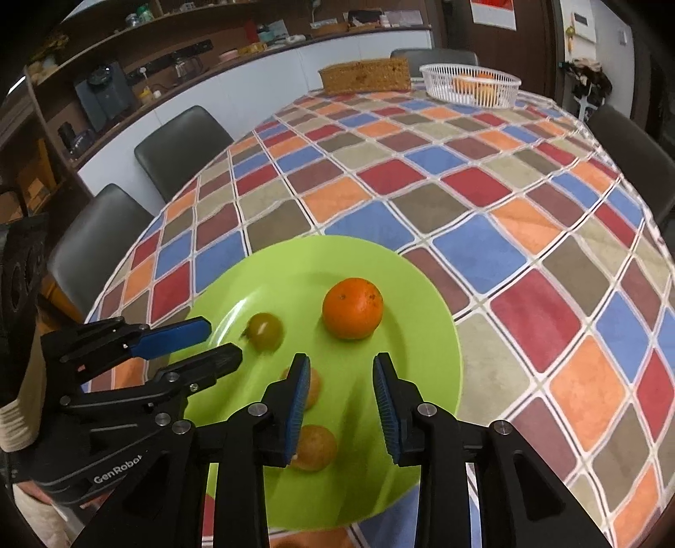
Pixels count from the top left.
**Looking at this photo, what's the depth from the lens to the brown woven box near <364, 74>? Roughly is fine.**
Roughly 0.53 meters.

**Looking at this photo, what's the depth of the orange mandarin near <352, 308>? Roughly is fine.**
Roughly 0.16 meters.

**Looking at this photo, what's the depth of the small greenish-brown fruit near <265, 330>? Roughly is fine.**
Roughly 0.18 meters.

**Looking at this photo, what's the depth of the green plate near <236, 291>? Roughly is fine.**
Roughly 0.21 meters.

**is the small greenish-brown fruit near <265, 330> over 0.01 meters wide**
yes

